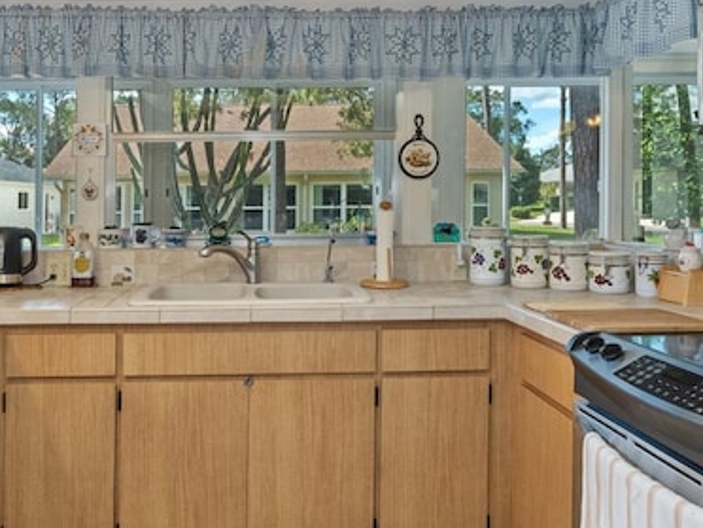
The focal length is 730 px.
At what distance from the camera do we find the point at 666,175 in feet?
9.77

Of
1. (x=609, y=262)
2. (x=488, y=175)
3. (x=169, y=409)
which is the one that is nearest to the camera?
(x=169, y=409)

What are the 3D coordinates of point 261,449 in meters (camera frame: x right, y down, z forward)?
(-0.30, 0.61, 2.38)

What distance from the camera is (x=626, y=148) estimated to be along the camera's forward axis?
3218 millimetres

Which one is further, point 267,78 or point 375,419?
point 267,78

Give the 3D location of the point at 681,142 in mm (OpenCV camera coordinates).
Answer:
(1227, -451, 2893)

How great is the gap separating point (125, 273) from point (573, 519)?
1.93m

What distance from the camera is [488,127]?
10.9 feet

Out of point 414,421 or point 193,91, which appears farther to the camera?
point 193,91

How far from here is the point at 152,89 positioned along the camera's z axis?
10.4 feet

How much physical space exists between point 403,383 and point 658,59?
1674 millimetres

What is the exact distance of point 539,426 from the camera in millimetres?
2250

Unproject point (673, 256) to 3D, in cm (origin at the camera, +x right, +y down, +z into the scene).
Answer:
(111, -2, 266)

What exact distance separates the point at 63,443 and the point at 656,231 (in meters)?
2.38

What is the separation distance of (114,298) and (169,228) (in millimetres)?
691

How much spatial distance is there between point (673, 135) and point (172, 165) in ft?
6.64

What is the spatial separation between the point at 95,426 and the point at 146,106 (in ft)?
4.91

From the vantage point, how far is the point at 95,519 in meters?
2.29

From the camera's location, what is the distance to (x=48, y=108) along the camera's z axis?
312 centimetres

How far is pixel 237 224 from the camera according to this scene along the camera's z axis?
3214 mm

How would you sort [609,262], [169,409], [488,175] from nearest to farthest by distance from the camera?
[169,409]
[609,262]
[488,175]

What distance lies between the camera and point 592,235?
331 centimetres

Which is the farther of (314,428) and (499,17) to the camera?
(499,17)
